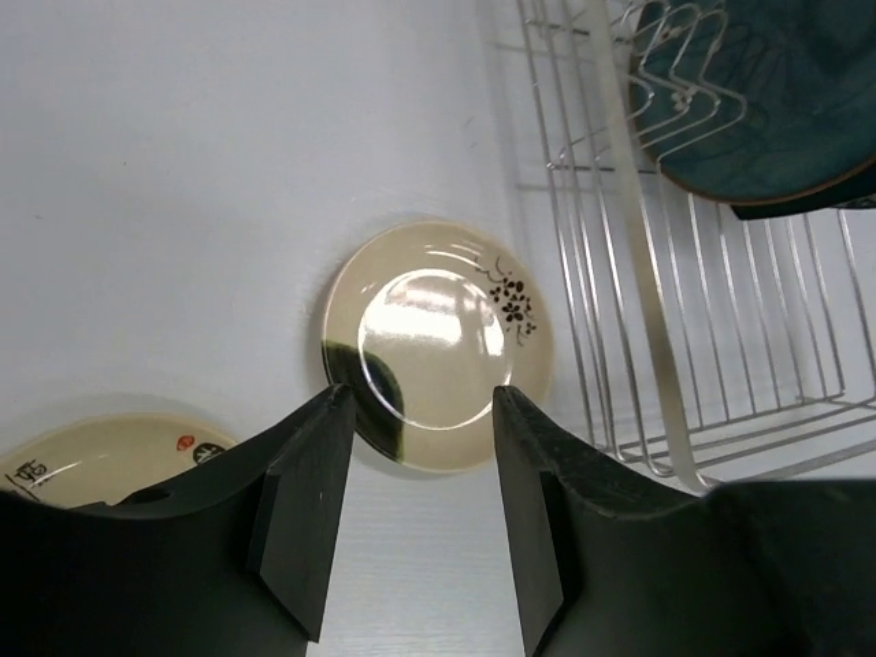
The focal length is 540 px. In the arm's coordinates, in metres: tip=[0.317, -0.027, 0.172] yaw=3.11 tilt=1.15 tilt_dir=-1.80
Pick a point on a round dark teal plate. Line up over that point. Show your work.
Round dark teal plate: pixel (798, 58)
Going straight down, the gripper lands at: (313, 423)
Offset right in the picture ~ 0.261 m
Offset up in the picture ~ 0.219 m
Picture right, in the arm's axes = (cos(yaw), sin(yaw)) = (cos(3.11), sin(3.11)) = (-1.000, 0.032)
Picture up, in the arm's axes = (-sin(yaw), cos(yaw)) = (-0.032, -1.000)
Move = offset right * picture right + offset up * picture up = 0.261 * (-1.000, 0.032) + 0.219 * (-0.032, -1.000) = (-0.268, -0.211) m
Target = tip + move = (0.317, -0.027) + (-0.268, -0.211) = (0.049, -0.238) m
Length of the move = sqrt((-0.268)**2 + (-0.211)**2) = 0.341 m
Already lined up (within 0.02 m)? 0.341 >= 0.02, so no
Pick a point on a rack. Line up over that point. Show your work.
Rack: pixel (726, 362)
Going straight down, the gripper lands at: (313, 423)
Offset right in the picture ~ 0.331 m
Offset up in the picture ~ 0.054 m
Picture right, in the arm's axes = (cos(yaw), sin(yaw)) = (cos(3.11), sin(3.11)) = (-1.000, 0.032)
Picture up, in the arm's axes = (-sin(yaw), cos(yaw)) = (-0.032, -1.000)
Move = offset right * picture right + offset up * picture up = 0.331 * (-1.000, 0.032) + 0.054 * (-0.032, -1.000) = (-0.333, -0.043) m
Target = tip + move = (0.317, -0.027) + (-0.333, -0.043) = (-0.016, -0.070) m
Length of the move = sqrt((-0.333)**2 + (-0.043)**2) = 0.336 m
Already lined up (within 0.02 m)? 0.336 >= 0.02, so no
